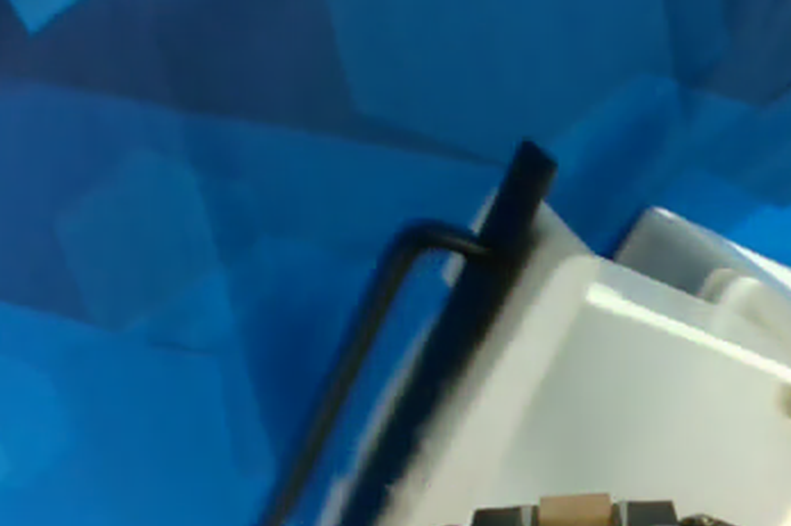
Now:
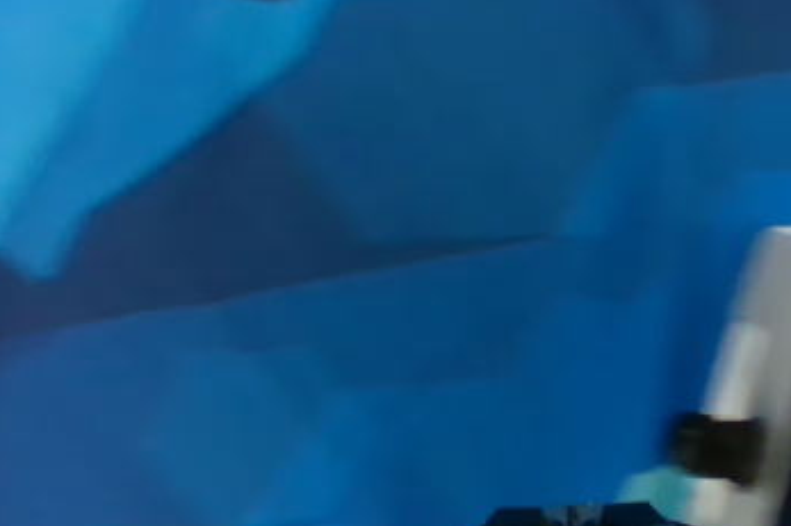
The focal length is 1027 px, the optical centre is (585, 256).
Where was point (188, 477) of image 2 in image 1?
[96, 272]
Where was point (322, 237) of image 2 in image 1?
[317, 96]
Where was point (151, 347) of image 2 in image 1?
[112, 136]
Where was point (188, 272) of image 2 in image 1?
[177, 79]
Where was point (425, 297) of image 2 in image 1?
[387, 186]
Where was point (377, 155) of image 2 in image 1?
[397, 41]
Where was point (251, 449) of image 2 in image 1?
[169, 268]
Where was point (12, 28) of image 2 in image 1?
out of view
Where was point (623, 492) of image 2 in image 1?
hidden
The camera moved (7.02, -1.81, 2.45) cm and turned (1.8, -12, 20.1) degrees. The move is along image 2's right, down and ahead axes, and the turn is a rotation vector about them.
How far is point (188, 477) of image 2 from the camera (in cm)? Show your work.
Same point in image 1: (96, 272)
Lens distortion: small
With the camera's turn undone = (96, 272) rotated by (-1.8, 12, -20.1) degrees = (372, 422)
Disparity in x = 372 - 188 = 184 px
Pixels from centre = 372 - 585 = -213 px
Depth = (focal length · move right - pixels from centre · move ahead) / disparity = (1027 · 7.02 - (-213) · 2.45) / 184 = (7209.54 - (-521.85)) / 184 = 7731.39 / 184 = 42.0 cm
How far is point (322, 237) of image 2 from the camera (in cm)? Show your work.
Same point in image 1: (317, 96)
Lens distortion: small
With the camera's turn undone = (317, 96) rotated by (-1.8, 12, -20.1) degrees = (503, 195)
Disparity in x = 503 - 322 = 181 px
Pixels from centre = 503 - 585 = -82 px
Depth = (focal length · move right - pixels from centre · move ahead) / disparity = (1027 · 7.02 - (-82) · 2.45) / 181 = (7209.54 - (-200.9)) / 181 = 7410.44 / 181 = 40.9 cm
